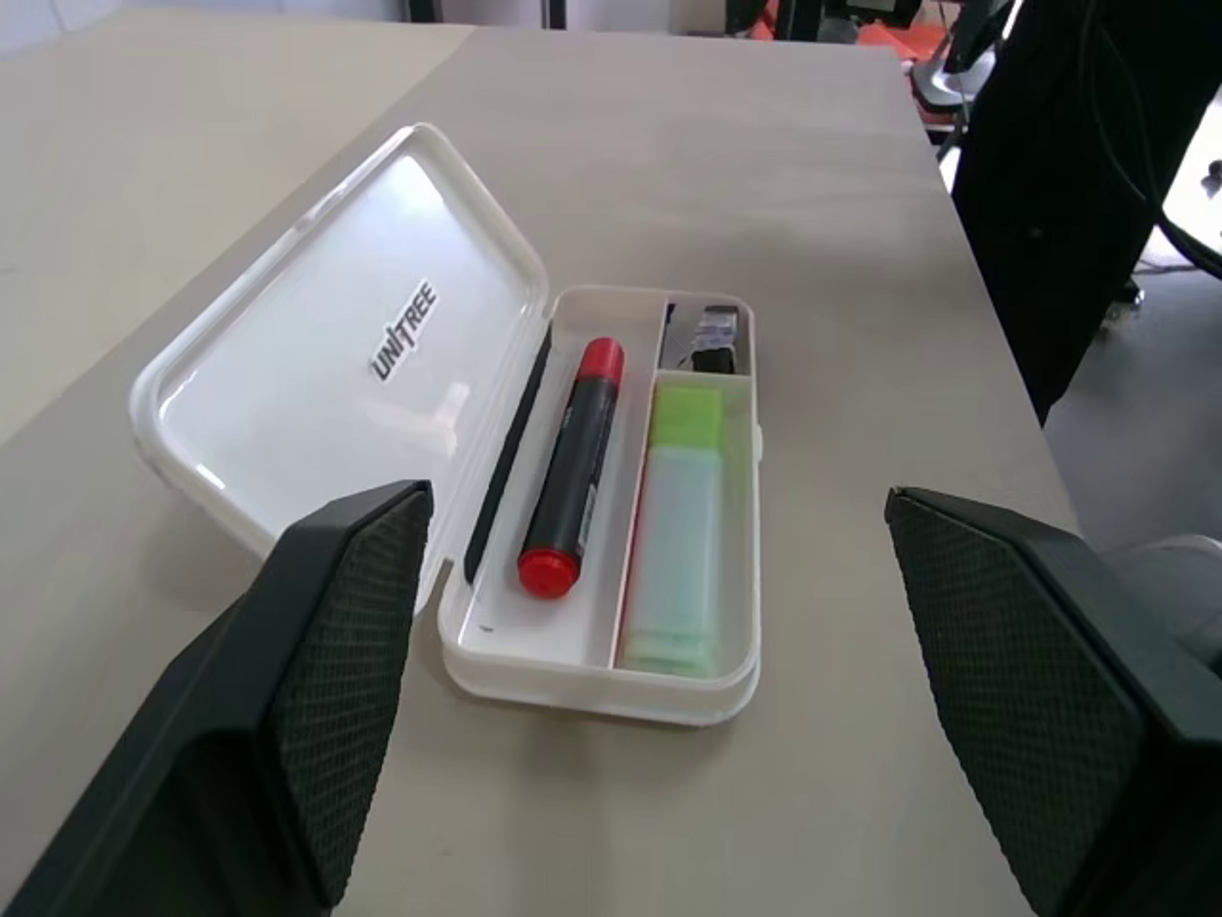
How far does the camera sit from the stubby pale mint-green translucent marker at (678,522) (centimeters)?
Answer:
Around 23.5 cm.
Can the hand, opened 3 cm, get around the slim red marker at (569,465)? Return a boolean.
Answer:
True
please estimate depth for the slim red marker at (569,465)
Give it in centimeters.
Answer:
Its depth is about 24.6 cm.
